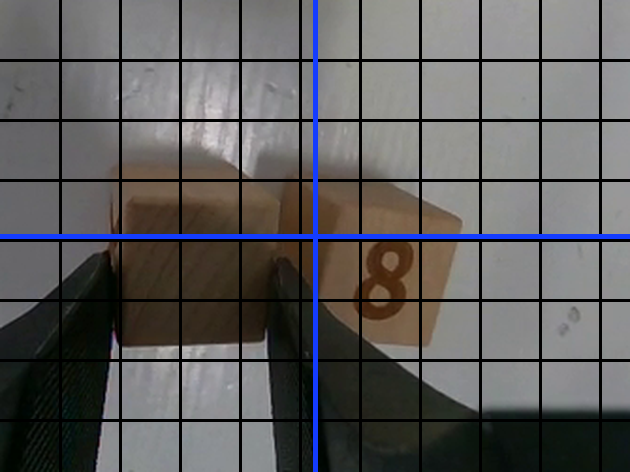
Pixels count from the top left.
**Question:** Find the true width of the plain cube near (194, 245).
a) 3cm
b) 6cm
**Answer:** a) 3cm

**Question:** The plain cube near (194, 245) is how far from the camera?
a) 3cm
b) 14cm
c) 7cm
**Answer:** b) 14cm

